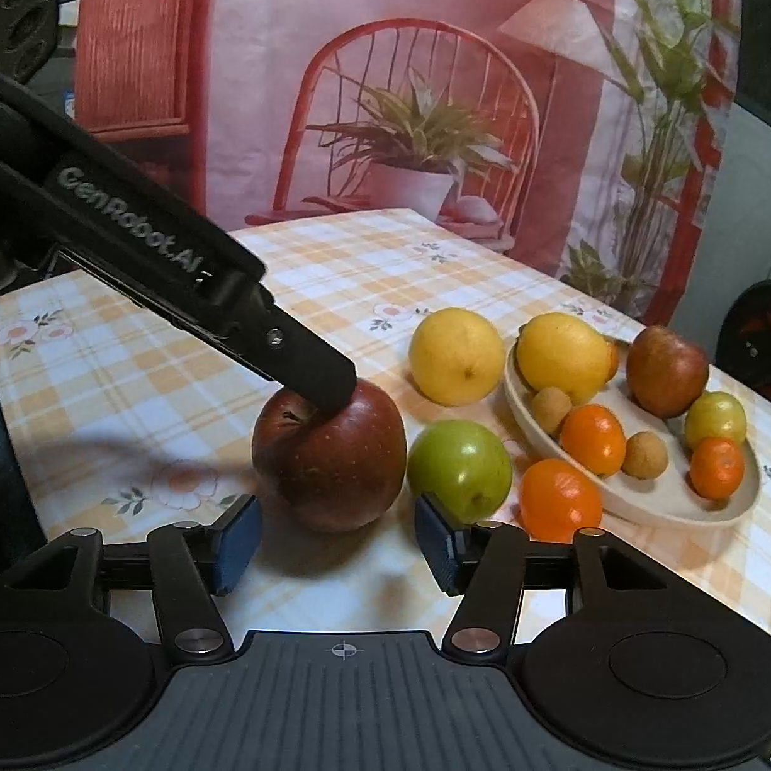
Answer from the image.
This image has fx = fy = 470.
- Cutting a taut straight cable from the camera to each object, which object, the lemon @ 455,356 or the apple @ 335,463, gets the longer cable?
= the lemon
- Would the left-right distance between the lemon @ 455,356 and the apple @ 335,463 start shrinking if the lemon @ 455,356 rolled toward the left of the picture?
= yes
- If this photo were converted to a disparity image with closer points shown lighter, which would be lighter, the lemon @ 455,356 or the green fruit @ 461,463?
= the green fruit
